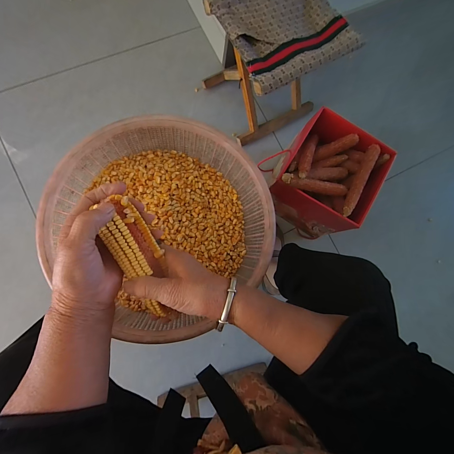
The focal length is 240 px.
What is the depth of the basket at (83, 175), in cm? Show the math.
Edge pixels: (34, 225), (275, 225)
True size ≈ 42.8 cm
Size in the image = 275 - 34 = 241 px
Distance = focal length × true size / size in the image = 240 × 42.8 / 241 = 42.6 cm
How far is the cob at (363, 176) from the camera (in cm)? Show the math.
Edge pixels: (376, 144), (342, 215)
True size ≈ 19.4 cm
Size in the image = √((376 - 342)² + (215 - 144)²) = 79 px
Distance = focal length × true size / size in the image = 240 × 19.4 / 79 = 58.9 cm
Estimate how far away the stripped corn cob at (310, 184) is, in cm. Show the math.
Edge pixels: (281, 178), (347, 192)
True size ≈ 15.9 cm
Size in the image = √((347 - 281)² + (192 - 178)²) = 67 px
Distance = focal length × true size / size in the image = 240 × 15.9 / 67 = 57.0 cm
